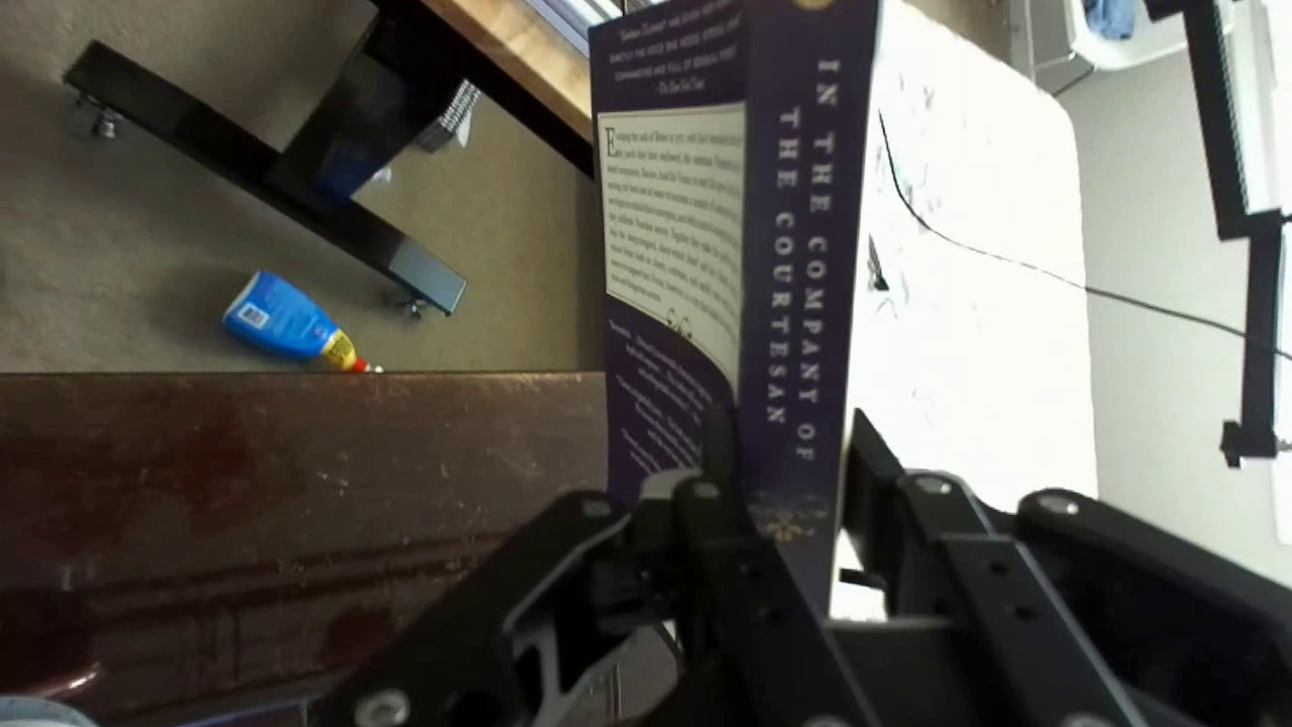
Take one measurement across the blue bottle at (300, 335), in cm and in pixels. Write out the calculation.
Physical size: about 9.3 cm
Edges: (287, 357), (320, 307)
Size in the image = sqrt((320 - 287)^2 + (357 - 307)^2) = 60 px
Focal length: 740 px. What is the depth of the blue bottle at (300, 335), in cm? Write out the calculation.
Depth = focal length * physical size / size in the image = 740 * 9.3 / 60 = 114.7 cm
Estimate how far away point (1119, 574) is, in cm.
10.9
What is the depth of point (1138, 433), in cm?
236.9
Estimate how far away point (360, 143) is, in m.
1.025
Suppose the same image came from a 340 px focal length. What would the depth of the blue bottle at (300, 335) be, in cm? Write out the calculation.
Depth = focal length * physical size / size in the image = 340 * 9.3 / 60 = 52.7 cm
